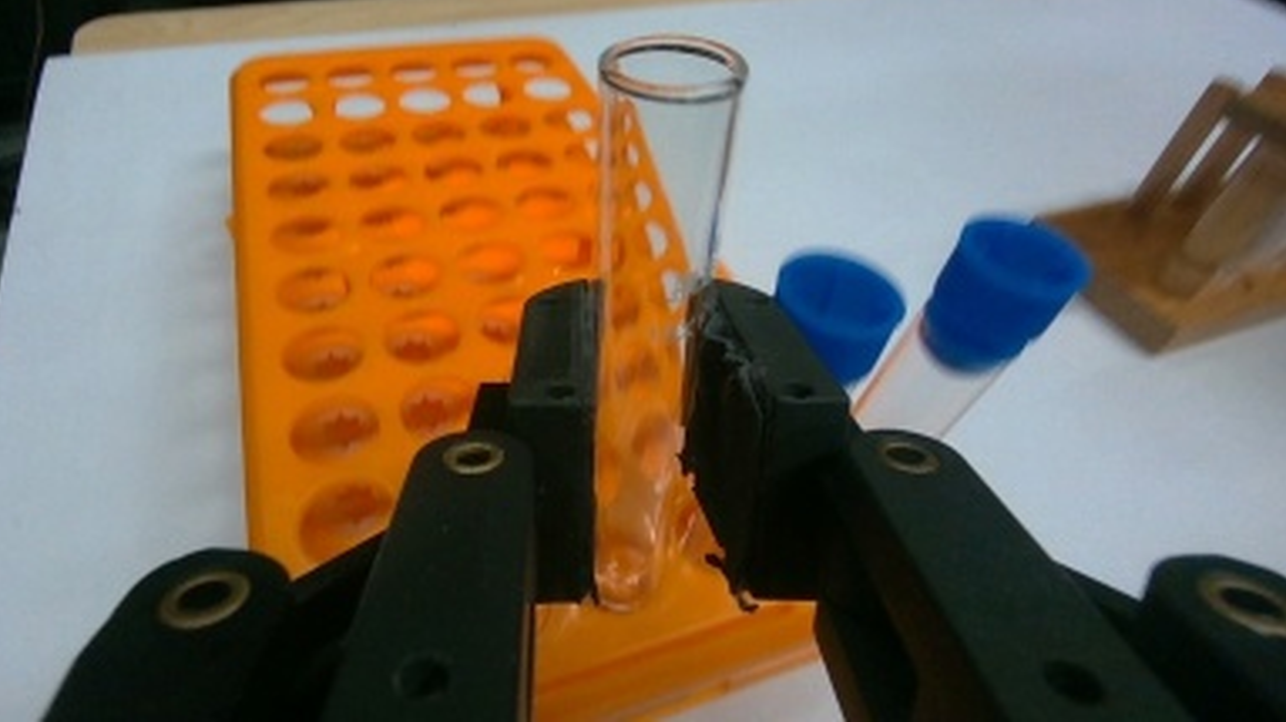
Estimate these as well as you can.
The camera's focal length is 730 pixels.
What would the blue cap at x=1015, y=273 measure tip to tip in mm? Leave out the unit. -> 22
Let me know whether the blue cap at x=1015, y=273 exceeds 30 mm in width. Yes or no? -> No
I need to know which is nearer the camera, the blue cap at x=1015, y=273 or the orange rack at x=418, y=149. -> blue cap
